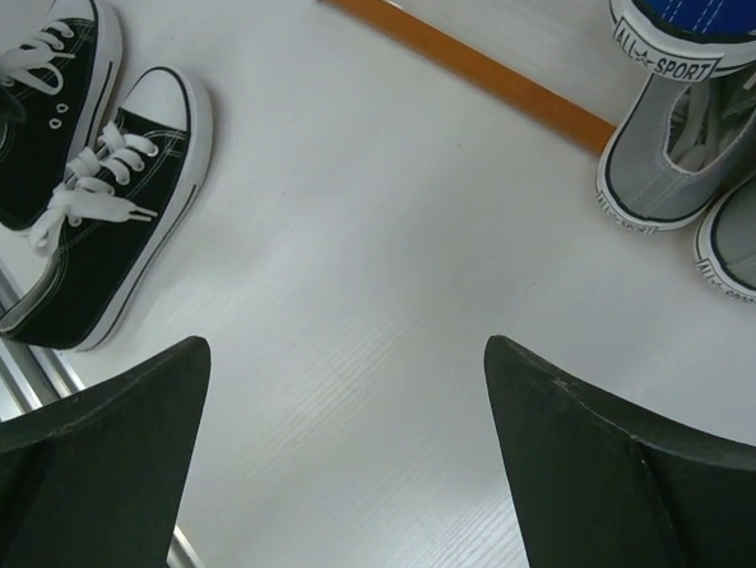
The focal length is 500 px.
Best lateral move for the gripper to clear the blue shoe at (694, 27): left.
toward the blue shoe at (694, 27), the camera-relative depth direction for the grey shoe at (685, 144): closer
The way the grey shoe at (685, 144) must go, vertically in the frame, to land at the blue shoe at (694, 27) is up.
